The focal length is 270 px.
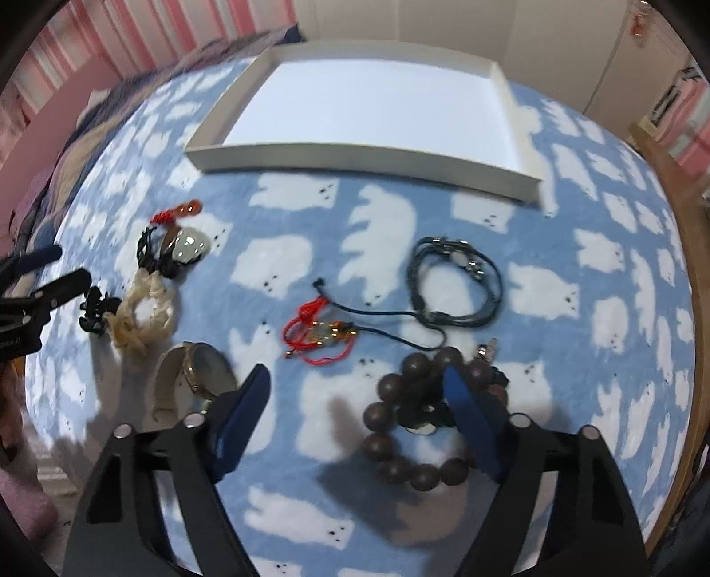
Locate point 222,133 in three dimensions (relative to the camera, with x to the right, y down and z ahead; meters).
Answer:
(-0.152, -0.181, 0.248)

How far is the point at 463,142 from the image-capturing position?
8.96 inches

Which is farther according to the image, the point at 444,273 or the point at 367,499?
the point at 444,273

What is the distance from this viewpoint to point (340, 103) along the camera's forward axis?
0.253 m

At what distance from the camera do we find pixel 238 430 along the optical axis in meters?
0.075

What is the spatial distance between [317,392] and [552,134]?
0.381m

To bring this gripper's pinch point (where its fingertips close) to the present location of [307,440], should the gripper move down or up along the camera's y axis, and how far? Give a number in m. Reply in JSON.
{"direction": "down", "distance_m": 0.061}

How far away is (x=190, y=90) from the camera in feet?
0.998

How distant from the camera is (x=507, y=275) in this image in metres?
0.186

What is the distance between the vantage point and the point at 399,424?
5.70 inches

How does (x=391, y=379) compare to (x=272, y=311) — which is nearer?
(x=391, y=379)

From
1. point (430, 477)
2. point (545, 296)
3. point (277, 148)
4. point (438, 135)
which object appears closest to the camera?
point (430, 477)

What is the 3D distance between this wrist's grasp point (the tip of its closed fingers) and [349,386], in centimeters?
4.7

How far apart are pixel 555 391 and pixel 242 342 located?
0.776 ft

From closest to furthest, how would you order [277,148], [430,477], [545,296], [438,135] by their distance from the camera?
[430,477] < [545,296] < [277,148] < [438,135]

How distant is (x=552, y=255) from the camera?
188mm

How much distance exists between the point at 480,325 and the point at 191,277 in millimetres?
227

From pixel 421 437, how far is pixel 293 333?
0.111 metres

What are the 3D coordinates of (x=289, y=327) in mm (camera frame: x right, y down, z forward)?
(-44, 23, 176)

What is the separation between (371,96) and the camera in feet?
0.835

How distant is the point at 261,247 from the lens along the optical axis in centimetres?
20.3

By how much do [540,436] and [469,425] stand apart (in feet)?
0.089

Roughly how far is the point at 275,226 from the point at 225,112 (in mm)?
185

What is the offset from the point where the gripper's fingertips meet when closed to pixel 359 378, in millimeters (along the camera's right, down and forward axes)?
(1, 20, 41)

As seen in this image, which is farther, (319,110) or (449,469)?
(319,110)

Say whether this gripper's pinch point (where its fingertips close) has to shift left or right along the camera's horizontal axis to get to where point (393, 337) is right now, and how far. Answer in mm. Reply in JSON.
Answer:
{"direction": "right", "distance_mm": 23}

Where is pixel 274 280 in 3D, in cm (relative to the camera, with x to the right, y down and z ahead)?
(-6.0, -0.8, 19.4)
